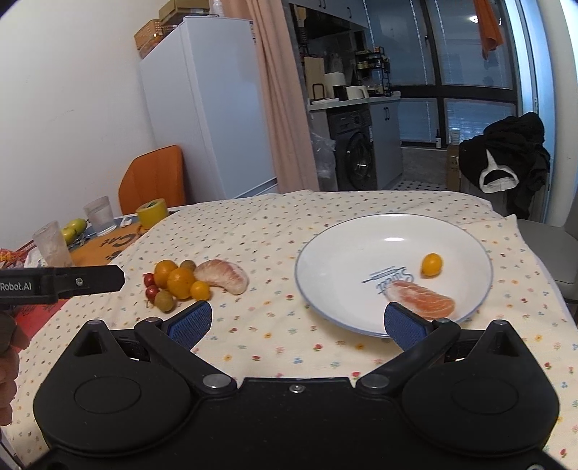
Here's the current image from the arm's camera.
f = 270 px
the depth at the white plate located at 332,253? Approx. 12.7 inches
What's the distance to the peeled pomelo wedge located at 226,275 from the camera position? Approx. 12.9 inches
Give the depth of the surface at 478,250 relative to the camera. Approx. 9.5 inches
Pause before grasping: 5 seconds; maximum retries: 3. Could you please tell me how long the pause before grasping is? The pause before grasping is 5 seconds.
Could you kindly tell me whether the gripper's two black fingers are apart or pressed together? Apart
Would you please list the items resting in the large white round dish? A small orange fruit, a pinkish wedge-shaped piece
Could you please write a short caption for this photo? A black gripper reaches over a table with a floral cloth in a home kitchen.
